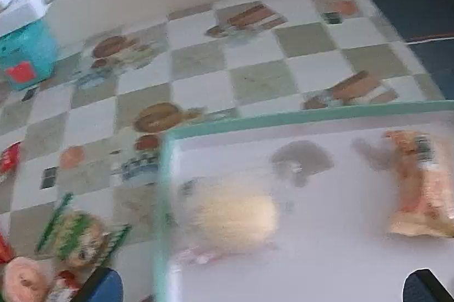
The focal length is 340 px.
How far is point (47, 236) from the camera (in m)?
0.261
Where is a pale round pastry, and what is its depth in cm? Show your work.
Location: (237, 221)
Edges: (197, 216), (276, 226)
Span in pixels = sqrt((276 - 197)^2 + (226 - 216)^2) = 80 px
Actual span ≈ 5.6 cm
Depth = focal length * actual span / span in pixels = 340 * 5.6 / 80 = 23.8 cm
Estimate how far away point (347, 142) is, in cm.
30.3
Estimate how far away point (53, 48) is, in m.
0.410
